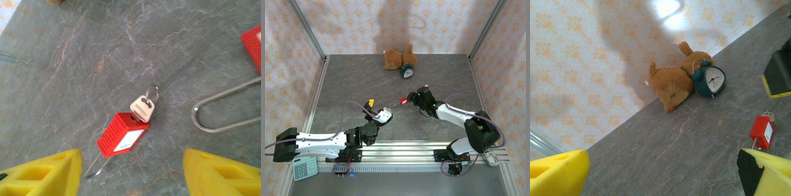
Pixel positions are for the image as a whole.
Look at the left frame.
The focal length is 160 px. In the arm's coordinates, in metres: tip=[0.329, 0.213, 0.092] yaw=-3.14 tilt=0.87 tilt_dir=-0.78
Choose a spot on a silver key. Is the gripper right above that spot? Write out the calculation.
Silver key: at (142, 108)
Spot straight below the gripper: (183, 140)
Error right in the picture: about -0.032 m
Error up in the picture: about 0.030 m
Picture right, in the arm's axes = (cos(yaw), sin(yaw)) = (cos(-3.14), sin(-3.14)) = (-1.000, -0.002)
Picture up, in the arm's axes = (-sin(yaw), cos(yaw)) = (0.002, -1.000)
Move = error right * picture right + error up * picture up = -0.032 * (-1.000, -0.002) + 0.030 * (0.002, -1.000) = (0.032, -0.030) m
Goal = tip + move = (0.329, 0.213) + (0.032, -0.030) = (0.361, 0.183) m
Distance to move = sqrt(0.032^2 + (-0.030)^2) = 0.044 m
Lined up (within 0.02 m)? 0.044 >= 0.02, so no
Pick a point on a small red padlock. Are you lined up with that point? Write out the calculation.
Small red padlock: at (122, 135)
Spot straight below the gripper: (183, 140)
Error right in the picture: about -0.043 m
Error up in the picture: about 0.005 m
Picture right, in the arm's axes = (cos(yaw), sin(yaw)) = (cos(-3.14), sin(-3.14)) = (-1.000, -0.002)
Picture up, in the arm's axes = (-sin(yaw), cos(yaw)) = (0.002, -1.000)
Move = error right * picture right + error up * picture up = -0.043 * (-1.000, -0.002) + 0.005 * (0.002, -1.000) = (0.043, -0.005) m
Goal = tip + move = (0.329, 0.213) + (0.043, -0.005) = (0.372, 0.208) m
Distance to move = sqrt(0.043^2 + (-0.005)^2) = 0.043 m
Lined up (within 0.02 m)? 0.043 >= 0.02, so no
